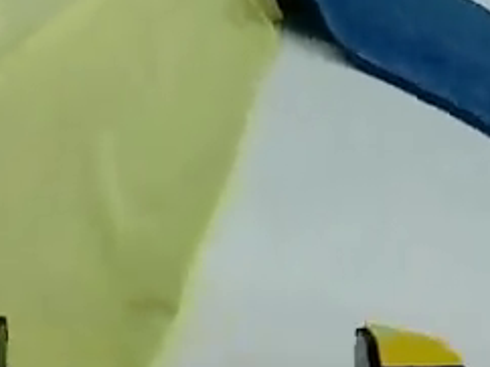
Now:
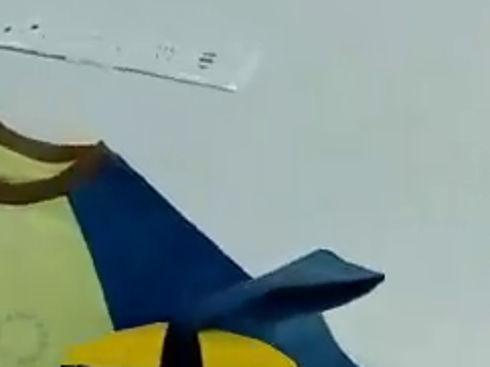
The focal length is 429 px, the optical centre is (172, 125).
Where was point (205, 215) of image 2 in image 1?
out of view
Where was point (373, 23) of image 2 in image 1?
out of view
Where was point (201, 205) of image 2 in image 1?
out of view
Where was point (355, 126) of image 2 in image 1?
out of view
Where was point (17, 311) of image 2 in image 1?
out of view
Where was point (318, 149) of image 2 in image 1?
out of view
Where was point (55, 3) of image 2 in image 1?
out of view
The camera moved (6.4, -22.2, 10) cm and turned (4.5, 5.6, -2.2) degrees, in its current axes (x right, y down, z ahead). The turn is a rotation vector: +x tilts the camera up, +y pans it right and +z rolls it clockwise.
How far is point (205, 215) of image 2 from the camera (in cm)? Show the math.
In image 1: out of view, so can't triangulate
Estimated depth ≈ 27.5 cm
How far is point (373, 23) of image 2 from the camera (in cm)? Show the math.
In image 1: out of view, so can't triangulate
Estimated depth ≈ 41.4 cm
